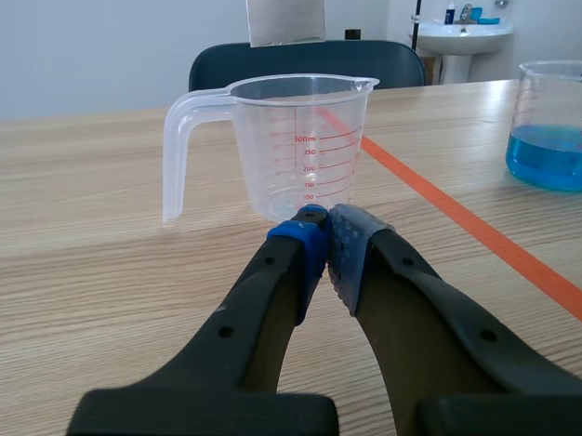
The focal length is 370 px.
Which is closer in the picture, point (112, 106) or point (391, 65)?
point (391, 65)

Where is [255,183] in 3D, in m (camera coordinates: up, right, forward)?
(0.022, -0.023, 0.238)

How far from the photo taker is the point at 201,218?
0.270 metres

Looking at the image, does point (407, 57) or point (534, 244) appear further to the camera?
point (407, 57)

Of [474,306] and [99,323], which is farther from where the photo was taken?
[99,323]

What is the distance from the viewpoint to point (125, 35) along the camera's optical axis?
66.27 inches

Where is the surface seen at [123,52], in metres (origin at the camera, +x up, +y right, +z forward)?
(0.772, -0.782, 1.713)

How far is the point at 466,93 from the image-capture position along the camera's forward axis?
2.027 feet

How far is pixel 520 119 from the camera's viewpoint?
0.289 metres

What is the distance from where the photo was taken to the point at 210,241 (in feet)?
0.797

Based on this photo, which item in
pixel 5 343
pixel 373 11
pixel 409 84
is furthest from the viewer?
pixel 373 11

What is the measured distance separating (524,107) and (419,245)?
0.152m

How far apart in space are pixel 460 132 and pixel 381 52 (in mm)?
344

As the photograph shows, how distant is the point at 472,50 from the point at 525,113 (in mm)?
2254

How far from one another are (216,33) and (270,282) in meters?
1.972

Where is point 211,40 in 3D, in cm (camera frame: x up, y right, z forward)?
(87.4, -39.0, 181.1)

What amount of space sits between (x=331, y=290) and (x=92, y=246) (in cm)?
16.1

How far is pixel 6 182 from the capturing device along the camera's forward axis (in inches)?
13.34

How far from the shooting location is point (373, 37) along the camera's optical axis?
2.386 m

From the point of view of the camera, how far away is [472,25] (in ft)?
7.544

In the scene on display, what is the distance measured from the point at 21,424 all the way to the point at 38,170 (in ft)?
0.983

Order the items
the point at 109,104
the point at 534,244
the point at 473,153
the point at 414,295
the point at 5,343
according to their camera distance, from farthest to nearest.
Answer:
the point at 109,104, the point at 473,153, the point at 534,244, the point at 5,343, the point at 414,295

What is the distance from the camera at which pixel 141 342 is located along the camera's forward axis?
0.556ft
